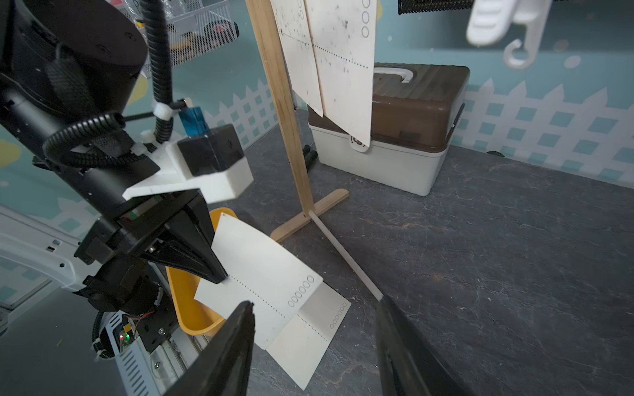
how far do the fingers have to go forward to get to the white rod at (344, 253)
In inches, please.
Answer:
11 inches
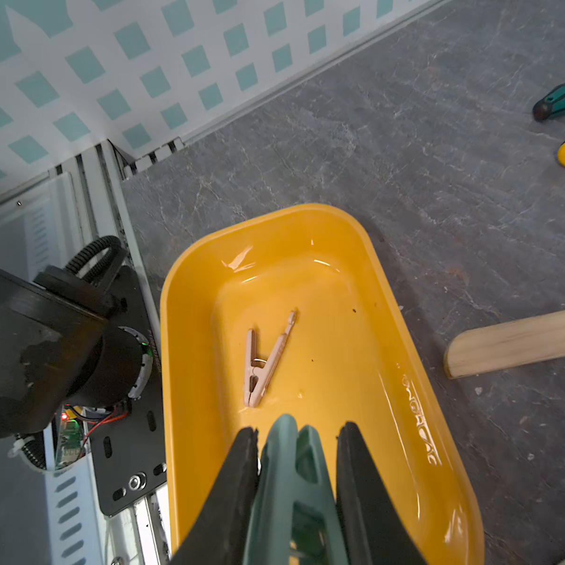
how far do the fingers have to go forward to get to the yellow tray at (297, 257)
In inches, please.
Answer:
8 inches
